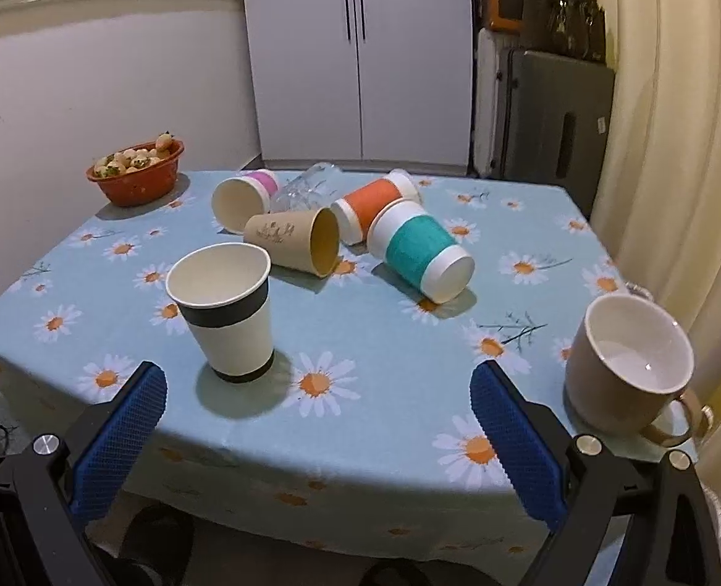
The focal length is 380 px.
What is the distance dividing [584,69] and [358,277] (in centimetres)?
109.4

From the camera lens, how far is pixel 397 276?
15.43 inches

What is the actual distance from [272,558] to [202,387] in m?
0.42

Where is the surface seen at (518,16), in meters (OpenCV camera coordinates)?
(0.600, -0.946, 0.995)

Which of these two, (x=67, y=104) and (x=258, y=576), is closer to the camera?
(x=258, y=576)

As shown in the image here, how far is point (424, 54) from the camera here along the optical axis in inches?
53.86

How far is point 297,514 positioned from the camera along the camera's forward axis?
29.0 cm

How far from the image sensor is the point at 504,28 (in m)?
1.04

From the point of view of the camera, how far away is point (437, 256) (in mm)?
327

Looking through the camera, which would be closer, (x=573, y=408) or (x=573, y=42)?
(x=573, y=408)

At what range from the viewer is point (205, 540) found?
0.51 m

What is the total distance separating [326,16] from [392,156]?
2.361 feet

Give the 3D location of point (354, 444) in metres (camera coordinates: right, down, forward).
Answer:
(-0.002, 0.103, 0.245)

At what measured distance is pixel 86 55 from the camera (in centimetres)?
62.5

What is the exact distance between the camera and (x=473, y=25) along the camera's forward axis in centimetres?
125.3

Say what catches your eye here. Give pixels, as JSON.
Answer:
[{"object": "beige mug", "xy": [626, 368]}, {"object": "black band", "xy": [227, 311]}]

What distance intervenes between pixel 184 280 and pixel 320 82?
1.56m
